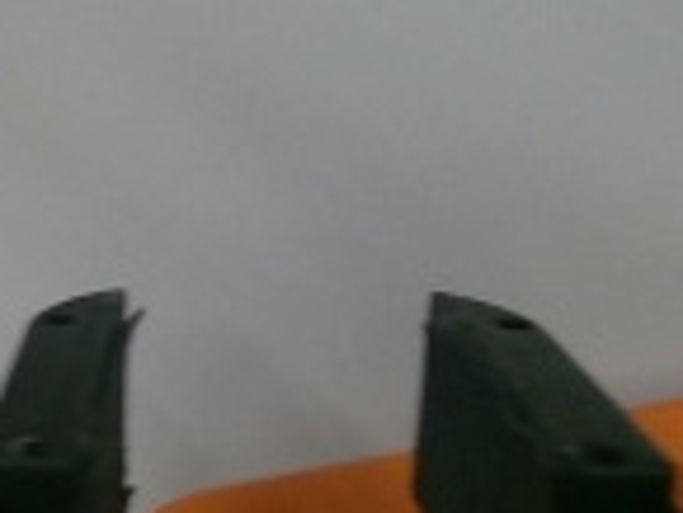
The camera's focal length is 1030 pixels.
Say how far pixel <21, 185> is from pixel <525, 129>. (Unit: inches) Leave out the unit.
3.2
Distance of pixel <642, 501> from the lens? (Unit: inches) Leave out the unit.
3.0
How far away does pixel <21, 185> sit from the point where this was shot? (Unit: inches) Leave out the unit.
6.4
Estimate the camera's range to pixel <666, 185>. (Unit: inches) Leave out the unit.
6.7
